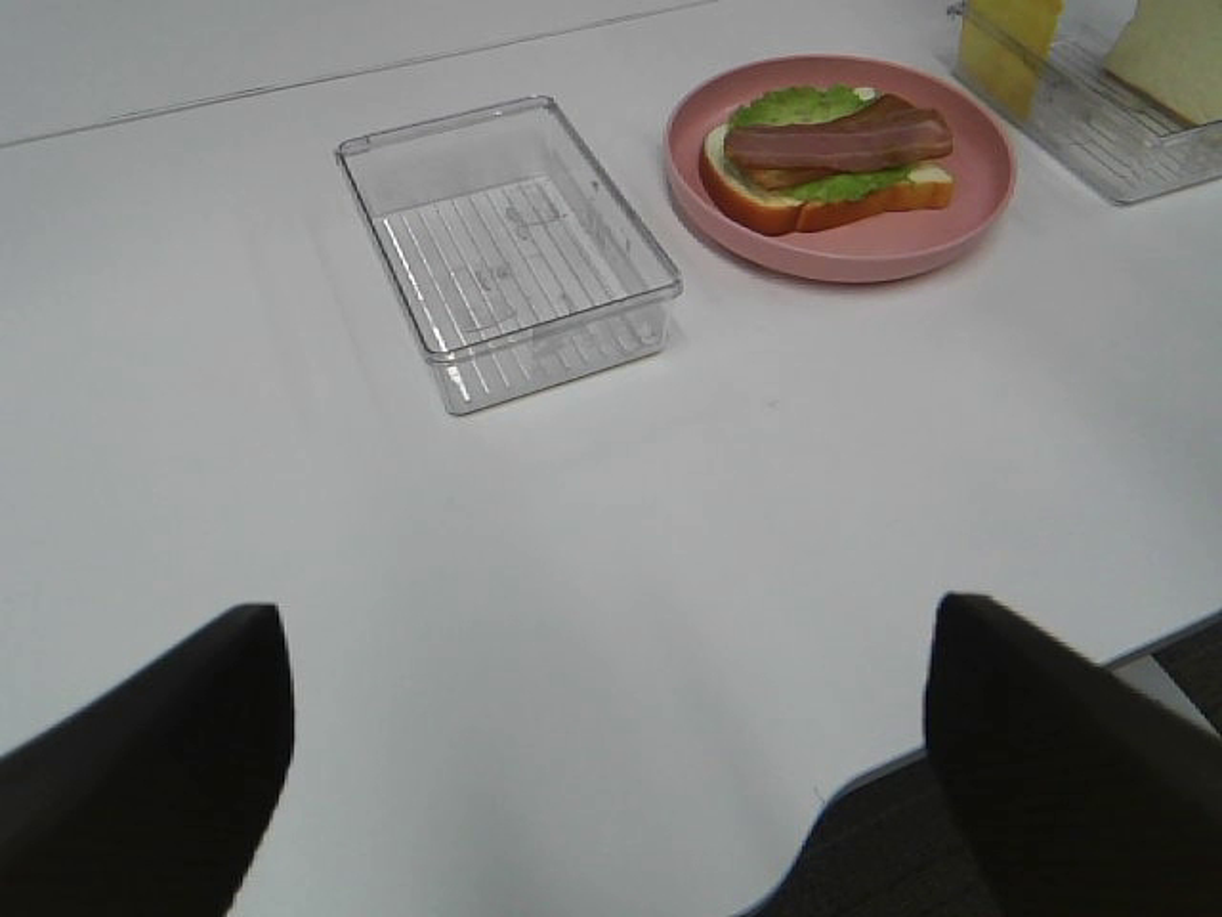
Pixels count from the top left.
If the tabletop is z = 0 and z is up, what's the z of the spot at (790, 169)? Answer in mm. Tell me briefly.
Relative to the tabletop, the height of the spot at (790, 169) is 33 millimetres.
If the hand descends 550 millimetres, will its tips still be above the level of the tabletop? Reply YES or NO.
NO.
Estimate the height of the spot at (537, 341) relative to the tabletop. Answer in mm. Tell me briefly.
Measured up from the tabletop, the spot at (537, 341) is at 36 millimetres.
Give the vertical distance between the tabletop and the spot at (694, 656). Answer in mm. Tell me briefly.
Relative to the tabletop, the height of the spot at (694, 656) is 0 millimetres.
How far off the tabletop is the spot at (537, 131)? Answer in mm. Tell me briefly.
The spot at (537, 131) is 34 millimetres above the tabletop.
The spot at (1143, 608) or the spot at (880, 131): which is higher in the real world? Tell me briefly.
Of the spot at (1143, 608) and the spot at (880, 131), the spot at (880, 131) is higher.
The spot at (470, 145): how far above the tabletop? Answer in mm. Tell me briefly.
Relative to the tabletop, the height of the spot at (470, 145) is 31 millimetres.
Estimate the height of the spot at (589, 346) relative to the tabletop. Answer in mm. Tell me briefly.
Relative to the tabletop, the height of the spot at (589, 346) is 20 millimetres.
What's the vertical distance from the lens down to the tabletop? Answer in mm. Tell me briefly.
The camera is 356 millimetres above the tabletop.
